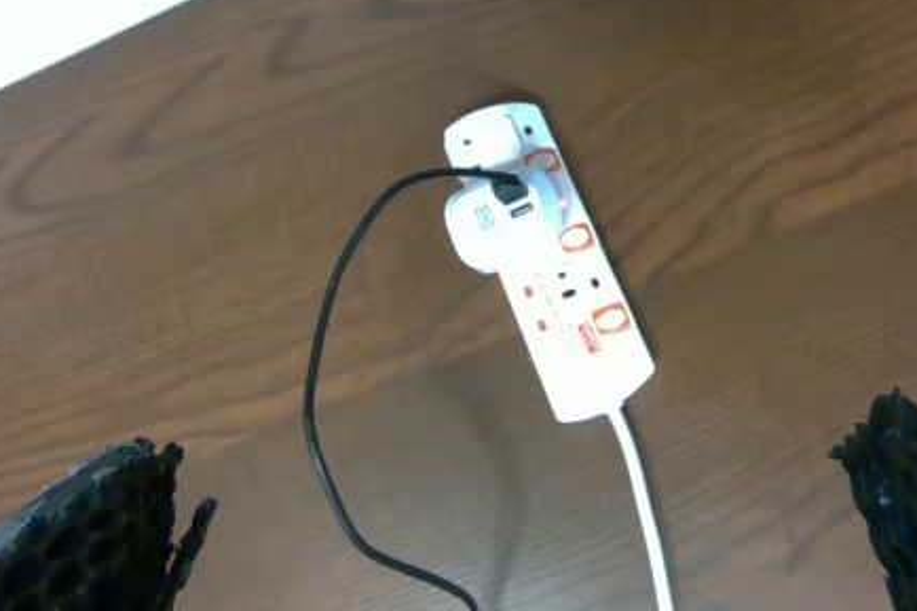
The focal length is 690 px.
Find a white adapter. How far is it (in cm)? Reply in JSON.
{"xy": [525, 233], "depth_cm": 40.2}
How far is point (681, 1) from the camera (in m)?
0.476
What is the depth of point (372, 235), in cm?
48.1
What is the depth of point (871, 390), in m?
0.396
